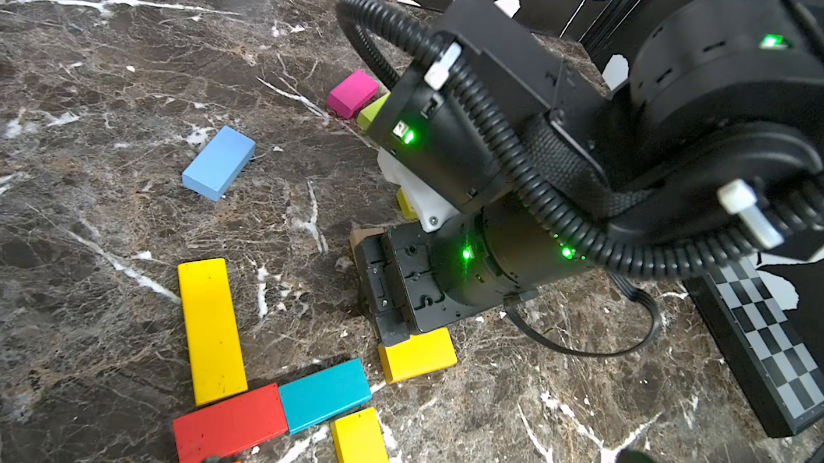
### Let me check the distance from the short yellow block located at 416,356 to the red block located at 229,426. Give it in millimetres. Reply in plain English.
As the crow flies, the short yellow block located at 416,356 to the red block located at 229,426 is 135 millimetres.

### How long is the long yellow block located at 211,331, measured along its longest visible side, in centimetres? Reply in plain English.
The estimate for the length of the long yellow block located at 211,331 is 8.9 centimetres.

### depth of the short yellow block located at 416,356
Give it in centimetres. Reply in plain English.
Along the camera's viewing axis, the short yellow block located at 416,356 is 30.8 centimetres out.

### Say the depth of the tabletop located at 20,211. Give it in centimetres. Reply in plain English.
Measured from the camera, the tabletop located at 20,211 is 25.6 centimetres away.

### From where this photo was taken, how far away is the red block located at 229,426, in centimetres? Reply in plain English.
The z-distance from the camera to the red block located at 229,426 is 23.7 centimetres.

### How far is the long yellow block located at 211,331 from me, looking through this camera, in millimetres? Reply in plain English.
The distance between the lens and the long yellow block located at 211,331 is 258 millimetres.

